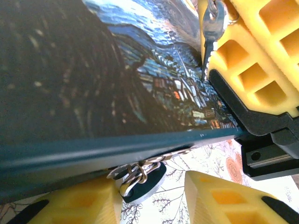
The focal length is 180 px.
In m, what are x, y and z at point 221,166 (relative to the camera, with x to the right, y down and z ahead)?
(0.087, 0.066, 0.222)

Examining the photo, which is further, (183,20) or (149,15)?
(183,20)

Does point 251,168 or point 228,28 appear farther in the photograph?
point 251,168

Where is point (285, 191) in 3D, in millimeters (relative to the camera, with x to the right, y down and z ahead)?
(273, 163, 367)

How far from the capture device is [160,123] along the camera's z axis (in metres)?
0.044

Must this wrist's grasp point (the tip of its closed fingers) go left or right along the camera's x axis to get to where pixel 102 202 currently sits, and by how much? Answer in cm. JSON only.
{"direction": "left", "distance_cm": 1.9}

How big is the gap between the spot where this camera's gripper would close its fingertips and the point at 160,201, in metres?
0.047

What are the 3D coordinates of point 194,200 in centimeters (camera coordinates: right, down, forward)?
(1.9, 3.8, 7.8)

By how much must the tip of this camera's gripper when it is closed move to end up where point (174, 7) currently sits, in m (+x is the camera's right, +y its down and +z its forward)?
(0.011, -0.090, 0.002)

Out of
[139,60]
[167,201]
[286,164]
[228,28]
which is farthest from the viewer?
[167,201]

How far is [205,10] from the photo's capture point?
0.070 metres

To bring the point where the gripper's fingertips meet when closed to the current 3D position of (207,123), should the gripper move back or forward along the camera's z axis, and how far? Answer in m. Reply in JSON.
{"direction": "back", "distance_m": 0.033}

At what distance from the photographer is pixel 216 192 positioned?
0.230 feet

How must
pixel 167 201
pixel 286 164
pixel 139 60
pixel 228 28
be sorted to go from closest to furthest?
1. pixel 139 60
2. pixel 228 28
3. pixel 286 164
4. pixel 167 201

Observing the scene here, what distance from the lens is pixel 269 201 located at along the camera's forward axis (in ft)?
0.202

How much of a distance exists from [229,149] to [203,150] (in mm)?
76

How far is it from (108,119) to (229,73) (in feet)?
0.204

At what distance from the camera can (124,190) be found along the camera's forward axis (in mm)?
83

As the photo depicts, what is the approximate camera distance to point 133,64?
0.047 m

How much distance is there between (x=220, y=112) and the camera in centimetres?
7.5

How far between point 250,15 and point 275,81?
0.097 feet

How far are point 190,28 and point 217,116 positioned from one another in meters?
0.055

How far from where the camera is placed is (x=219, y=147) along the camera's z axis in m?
0.242

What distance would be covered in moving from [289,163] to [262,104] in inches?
1.71

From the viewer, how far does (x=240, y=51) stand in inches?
2.95

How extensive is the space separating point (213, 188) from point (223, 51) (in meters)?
0.058
